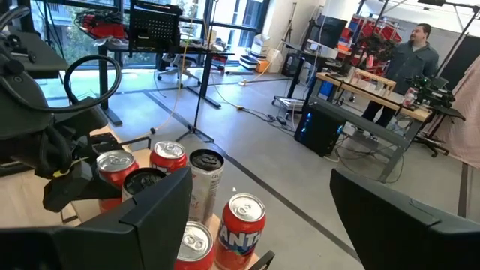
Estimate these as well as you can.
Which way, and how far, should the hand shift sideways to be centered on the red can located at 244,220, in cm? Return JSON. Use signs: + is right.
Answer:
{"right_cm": -1.2}
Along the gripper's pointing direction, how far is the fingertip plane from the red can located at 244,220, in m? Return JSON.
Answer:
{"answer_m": 0.175}
